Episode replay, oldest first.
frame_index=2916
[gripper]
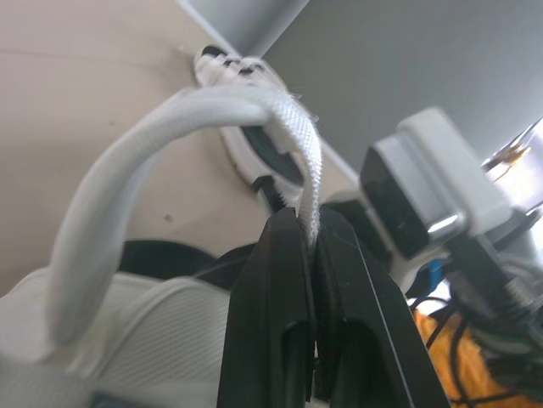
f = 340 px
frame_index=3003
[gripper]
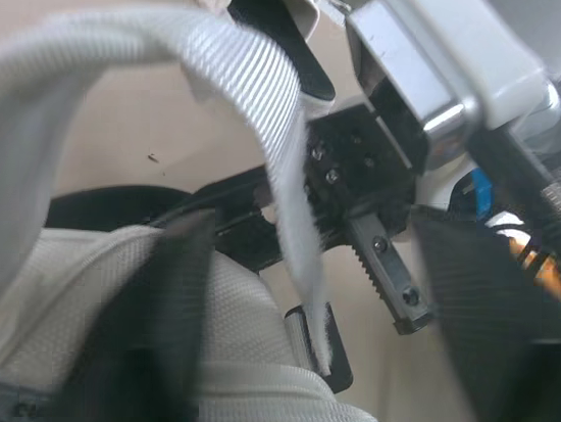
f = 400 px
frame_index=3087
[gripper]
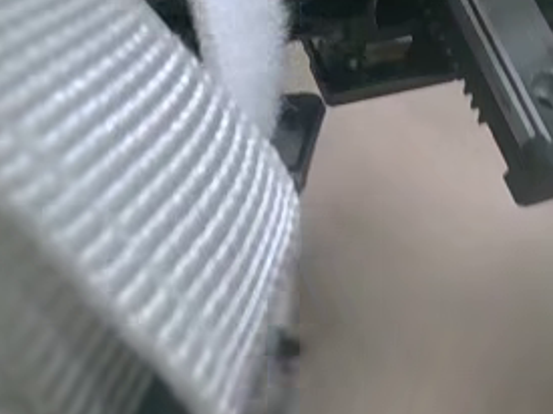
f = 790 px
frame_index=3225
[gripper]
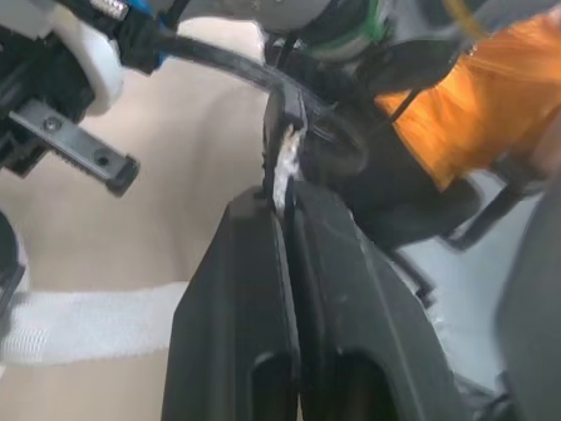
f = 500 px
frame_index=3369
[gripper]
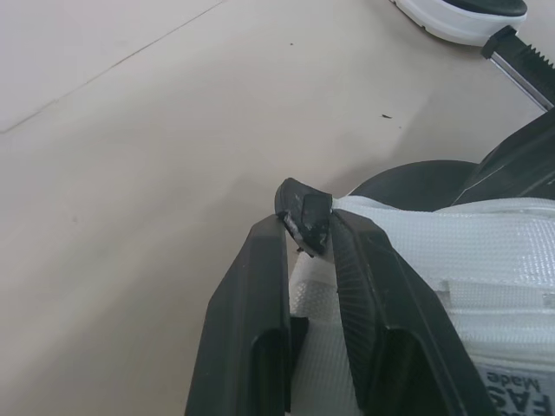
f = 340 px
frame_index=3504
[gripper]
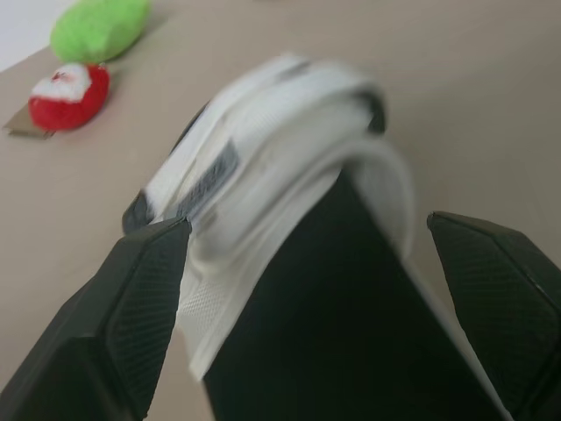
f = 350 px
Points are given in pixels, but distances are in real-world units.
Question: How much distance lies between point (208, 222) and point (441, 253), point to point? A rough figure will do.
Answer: 74mm

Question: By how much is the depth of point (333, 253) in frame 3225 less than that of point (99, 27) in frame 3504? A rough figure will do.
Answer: 327mm

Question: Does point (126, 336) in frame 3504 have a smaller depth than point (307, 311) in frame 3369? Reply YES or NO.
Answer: YES

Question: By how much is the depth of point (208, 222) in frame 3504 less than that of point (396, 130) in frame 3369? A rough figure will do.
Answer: 90mm

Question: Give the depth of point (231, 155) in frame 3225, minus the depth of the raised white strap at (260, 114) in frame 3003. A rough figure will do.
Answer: 243mm

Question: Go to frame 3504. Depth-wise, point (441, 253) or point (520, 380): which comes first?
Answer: point (520, 380)

